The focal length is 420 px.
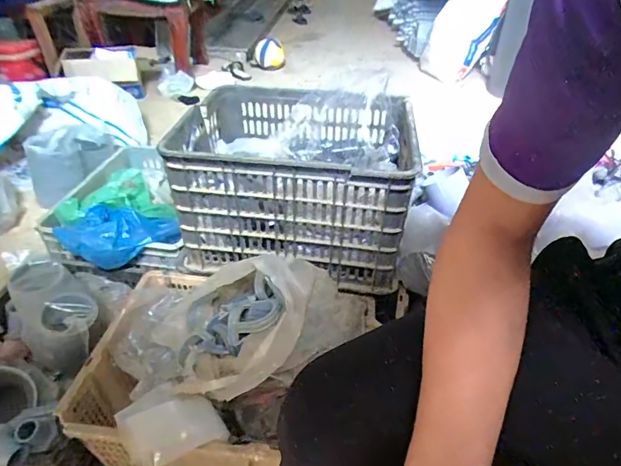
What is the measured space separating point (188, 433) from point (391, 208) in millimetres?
466

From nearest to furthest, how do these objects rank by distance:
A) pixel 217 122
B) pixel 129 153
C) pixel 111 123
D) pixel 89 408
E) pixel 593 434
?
pixel 593 434, pixel 89 408, pixel 217 122, pixel 129 153, pixel 111 123

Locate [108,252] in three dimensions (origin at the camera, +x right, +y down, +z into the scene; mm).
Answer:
(-432, 41, 903)

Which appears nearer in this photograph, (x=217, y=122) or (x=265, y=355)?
(x=265, y=355)

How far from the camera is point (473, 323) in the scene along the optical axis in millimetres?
341

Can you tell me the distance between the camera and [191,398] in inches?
25.26

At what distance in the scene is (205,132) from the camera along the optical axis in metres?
0.94

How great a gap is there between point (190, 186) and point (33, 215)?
1019 millimetres

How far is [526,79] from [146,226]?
2.864 ft

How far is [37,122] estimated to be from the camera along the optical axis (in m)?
1.72

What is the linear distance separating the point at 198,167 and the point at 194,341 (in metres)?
0.31

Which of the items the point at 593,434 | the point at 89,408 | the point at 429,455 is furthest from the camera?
the point at 89,408

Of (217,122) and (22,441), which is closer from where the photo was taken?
(22,441)

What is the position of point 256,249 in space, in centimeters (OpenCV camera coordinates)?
(-10.4, 3.2, 81.8)

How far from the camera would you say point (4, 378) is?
2.392ft

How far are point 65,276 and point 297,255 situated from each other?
19.51 inches

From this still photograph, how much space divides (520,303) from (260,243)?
53.5 cm

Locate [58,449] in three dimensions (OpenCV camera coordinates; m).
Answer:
(-0.404, 0.346, 0.675)

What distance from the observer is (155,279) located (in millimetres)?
898

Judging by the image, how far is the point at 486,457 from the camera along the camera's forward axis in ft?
0.99

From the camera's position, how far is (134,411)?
628mm

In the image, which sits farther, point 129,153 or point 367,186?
point 129,153

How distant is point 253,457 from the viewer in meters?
0.60
